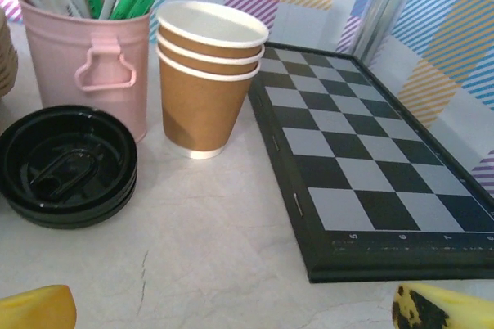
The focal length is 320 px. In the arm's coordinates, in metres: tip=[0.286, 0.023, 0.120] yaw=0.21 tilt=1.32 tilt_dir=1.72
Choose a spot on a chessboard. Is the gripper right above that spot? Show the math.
Chessboard: at (363, 154)
Going straight down, the gripper lands: below the picture
Error right in the picture ≈ 0.139 m
Error up in the picture ≈ 0.192 m
Picture right, in the arm's axes = (cos(yaw), sin(yaw)) = (cos(0.21), sin(0.21)) = (0.978, 0.208)
Picture up, in the arm's axes = (-sin(yaw), cos(yaw)) = (-0.208, 0.978)
Move = error right * picture right + error up * picture up = 0.139 * (0.978, 0.208) + 0.192 * (-0.208, 0.978) = (0.096, 0.217) m
Goal = tip + move = (0.286, 0.023) + (0.096, 0.217) = (0.382, 0.240) m
Length of the move = sqrt(0.096^2 + 0.217^2) = 0.237 m
Lined up (within 0.02 m)? 0.237 >= 0.02, so no
